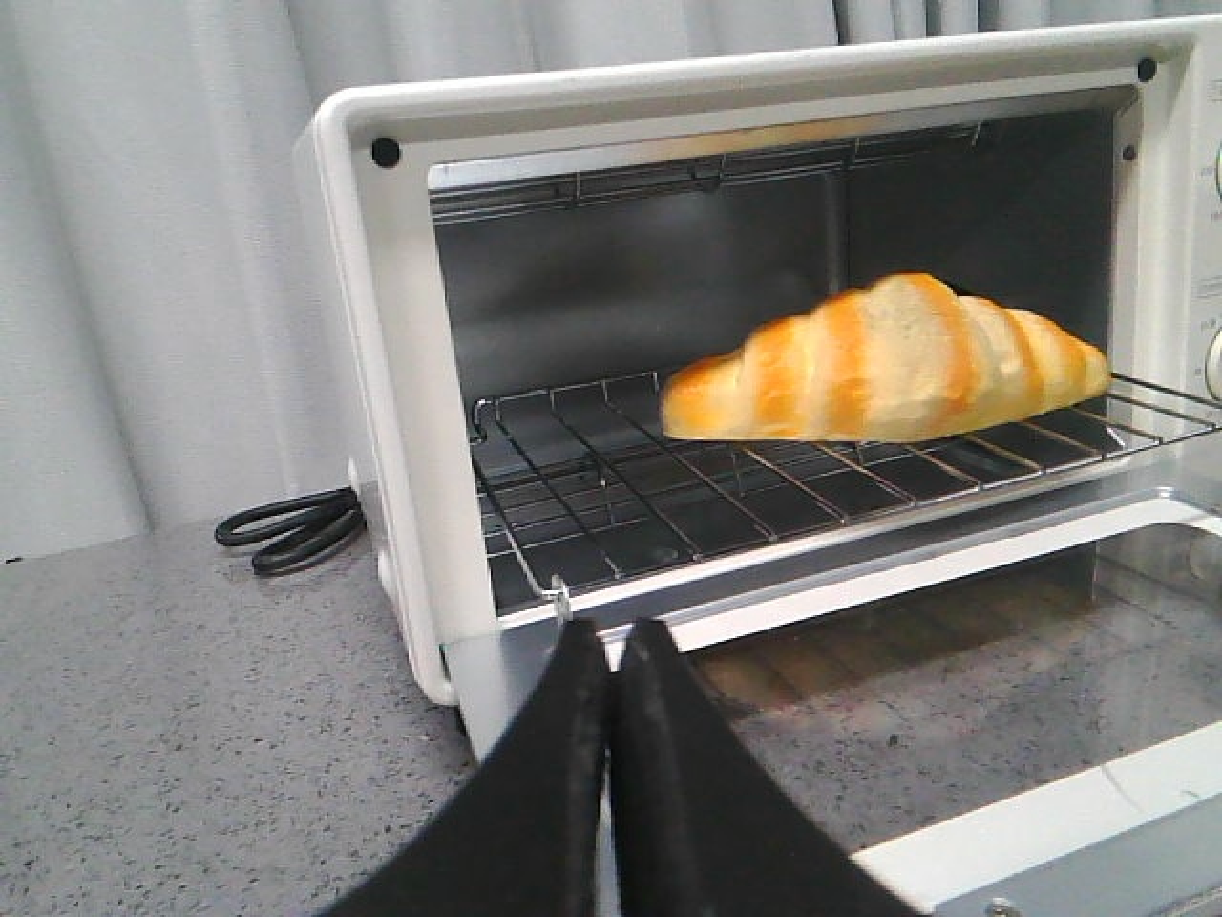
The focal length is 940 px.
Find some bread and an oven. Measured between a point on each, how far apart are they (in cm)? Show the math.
Bread: pixel (898, 362), depth ≈ 30.6 cm
Oven: pixel (957, 635), depth ≈ 33.5 cm
Gap across the image ≈ 9.9 cm
Depth gap = 33.5 − 30.6 = 2.9 cm
Total distance = √(gap across the image² + depth gap²) = √(9.9² + 2.9²) = 10.3 cm
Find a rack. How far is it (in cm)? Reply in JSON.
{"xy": [548, 453], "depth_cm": 52.6}
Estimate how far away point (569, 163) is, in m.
0.279
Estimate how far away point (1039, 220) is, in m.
0.402
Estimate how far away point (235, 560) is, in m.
0.498
